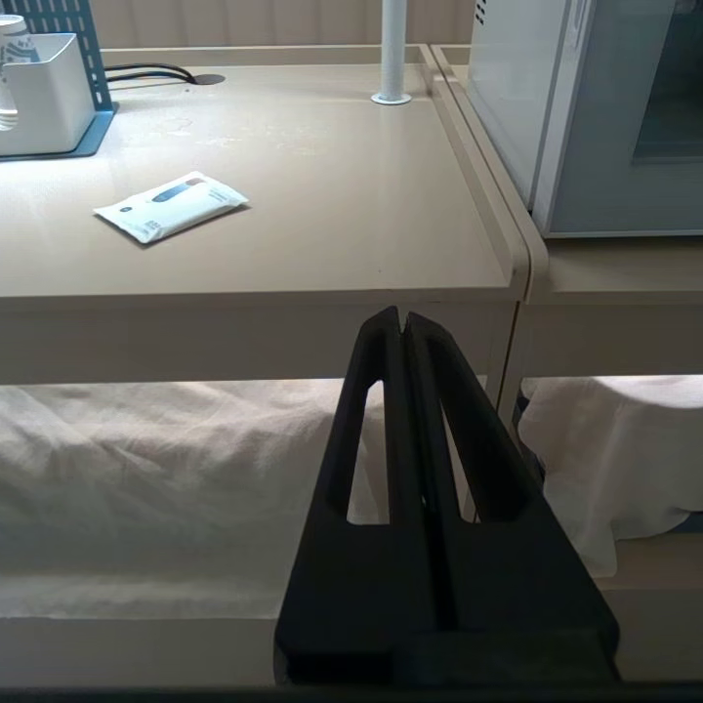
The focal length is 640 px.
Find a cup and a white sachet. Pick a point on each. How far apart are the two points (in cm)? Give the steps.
Cup: at (1, 32), depth ≈ 68.2 cm
White sachet: at (192, 198), depth ≈ 64.6 cm
Offset in the image plane ≈ 28.6 cm
Depth offset = 68.2 - 64.6 = 3.6 cm
Distance = √(offset in the image plane² + depth offset²) = √(28.6² + 3.6²) = 28.8 cm
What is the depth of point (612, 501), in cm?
85.5
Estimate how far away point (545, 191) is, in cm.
56.2
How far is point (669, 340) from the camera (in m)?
0.57
